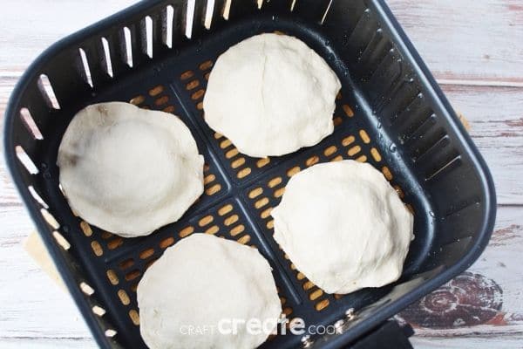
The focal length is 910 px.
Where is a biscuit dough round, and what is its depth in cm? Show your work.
Position in the image: (128, 168)
Edge pixels: (60, 146), (201, 191)
Span in pixels = sqrt((201 - 60)**2 + (191 - 146)**2) = 148 px
Physical span ~ 8.9 cm
Distance = focal length * physical span / span in pixels = 910 * 8.9 / 148 = 54.7 cm
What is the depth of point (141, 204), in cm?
54.5
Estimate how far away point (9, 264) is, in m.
0.557
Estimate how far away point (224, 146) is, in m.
0.566
